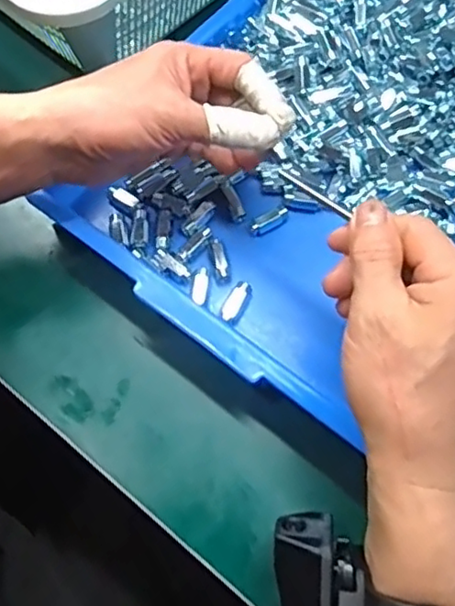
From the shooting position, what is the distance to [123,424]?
15.36 inches

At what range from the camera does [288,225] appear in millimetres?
427

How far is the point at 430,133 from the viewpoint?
0.433 meters

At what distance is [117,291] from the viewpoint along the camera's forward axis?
423mm

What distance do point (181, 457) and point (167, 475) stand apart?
0.012 meters

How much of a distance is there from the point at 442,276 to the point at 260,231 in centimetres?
16.3

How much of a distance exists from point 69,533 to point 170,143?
1.057 ft

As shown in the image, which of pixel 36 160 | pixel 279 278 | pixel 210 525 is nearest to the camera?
pixel 36 160

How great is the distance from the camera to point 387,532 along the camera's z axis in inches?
11.22

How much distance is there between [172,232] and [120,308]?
0.198 ft

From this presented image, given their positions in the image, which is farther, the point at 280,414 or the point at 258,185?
the point at 258,185

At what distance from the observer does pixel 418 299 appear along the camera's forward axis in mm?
286

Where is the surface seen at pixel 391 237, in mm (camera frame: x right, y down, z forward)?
(79, -33, 297)

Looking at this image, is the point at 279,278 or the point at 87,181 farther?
the point at 279,278

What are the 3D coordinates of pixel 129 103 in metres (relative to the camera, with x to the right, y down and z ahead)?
(-0.052, -0.107, 0.317)

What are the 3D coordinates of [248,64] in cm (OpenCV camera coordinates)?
(1.2, -14.1, 34.7)

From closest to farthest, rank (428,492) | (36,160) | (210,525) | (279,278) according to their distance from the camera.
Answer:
(428,492) < (36,160) < (210,525) < (279,278)

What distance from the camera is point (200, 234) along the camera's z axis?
1.356 ft

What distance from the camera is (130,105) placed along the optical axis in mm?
316

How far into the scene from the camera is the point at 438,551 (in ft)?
0.901

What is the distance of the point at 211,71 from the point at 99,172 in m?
0.087

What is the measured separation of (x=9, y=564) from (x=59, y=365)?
0.196 m

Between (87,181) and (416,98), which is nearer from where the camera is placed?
(87,181)
